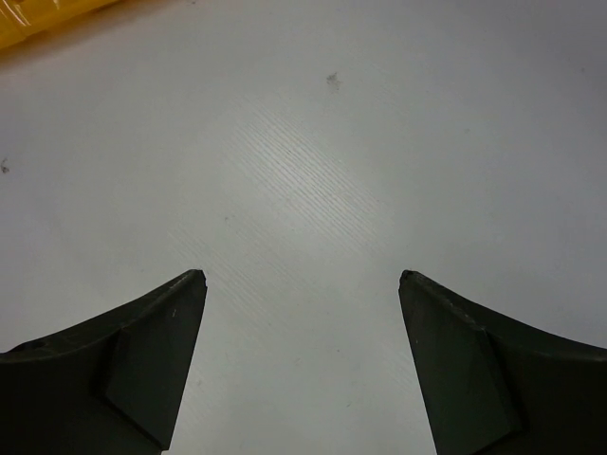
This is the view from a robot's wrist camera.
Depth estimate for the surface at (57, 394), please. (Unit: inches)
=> Maybe 2.5 in.
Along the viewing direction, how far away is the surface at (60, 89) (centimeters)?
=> Close to 40.8 cm.
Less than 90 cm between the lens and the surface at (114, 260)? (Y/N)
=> Y
